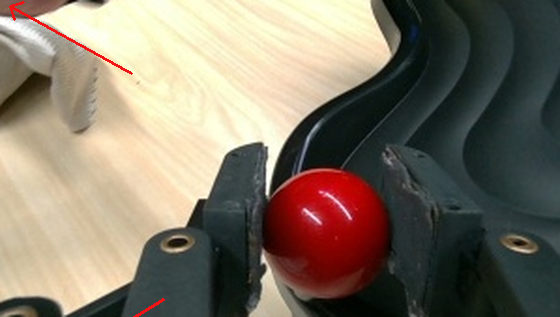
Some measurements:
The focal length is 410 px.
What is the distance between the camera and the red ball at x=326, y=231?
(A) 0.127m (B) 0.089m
(B) 0.089m

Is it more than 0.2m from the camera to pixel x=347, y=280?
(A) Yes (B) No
(B) No

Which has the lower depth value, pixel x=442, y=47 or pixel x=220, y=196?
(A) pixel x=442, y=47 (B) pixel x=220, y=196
(B) pixel x=220, y=196

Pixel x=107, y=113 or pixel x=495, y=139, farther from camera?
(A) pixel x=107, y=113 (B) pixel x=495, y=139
(A) pixel x=107, y=113

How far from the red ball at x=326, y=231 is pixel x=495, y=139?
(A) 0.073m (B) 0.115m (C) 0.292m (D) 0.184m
(B) 0.115m

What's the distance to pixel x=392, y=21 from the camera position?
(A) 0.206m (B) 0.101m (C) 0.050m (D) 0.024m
(A) 0.206m

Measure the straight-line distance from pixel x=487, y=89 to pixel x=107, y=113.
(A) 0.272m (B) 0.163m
(A) 0.272m

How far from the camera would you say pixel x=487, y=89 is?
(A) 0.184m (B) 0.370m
(A) 0.184m

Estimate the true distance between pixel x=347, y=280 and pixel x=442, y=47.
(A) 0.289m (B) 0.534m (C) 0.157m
(C) 0.157m

